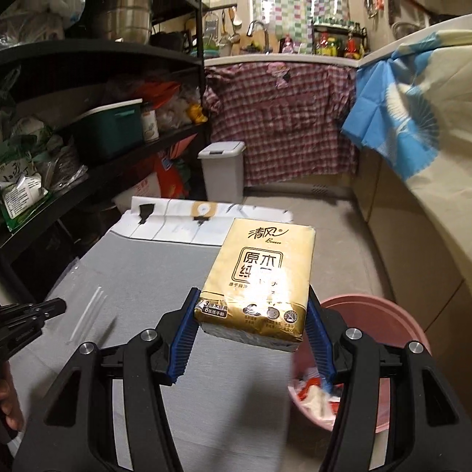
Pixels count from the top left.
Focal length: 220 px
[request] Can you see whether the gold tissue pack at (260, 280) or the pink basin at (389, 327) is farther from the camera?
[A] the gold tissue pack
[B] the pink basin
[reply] [B] the pink basin
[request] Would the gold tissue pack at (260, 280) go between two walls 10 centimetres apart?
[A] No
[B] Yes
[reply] [B] Yes
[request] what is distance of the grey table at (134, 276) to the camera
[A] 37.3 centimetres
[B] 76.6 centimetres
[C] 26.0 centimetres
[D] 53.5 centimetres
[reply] [A] 37.3 centimetres
